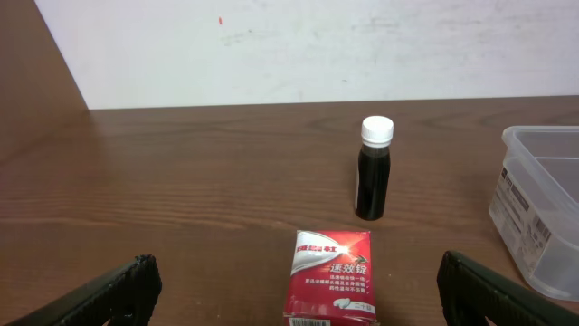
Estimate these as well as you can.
Which direction, left or right, do you sweep the bottle located at column 373, row 158 to get it closer to the gripper, as the camera sees it? left
If this photo were rotated a quarter turn anticlockwise, which part would the container located at column 534, row 211 end up in, bottom or top? top
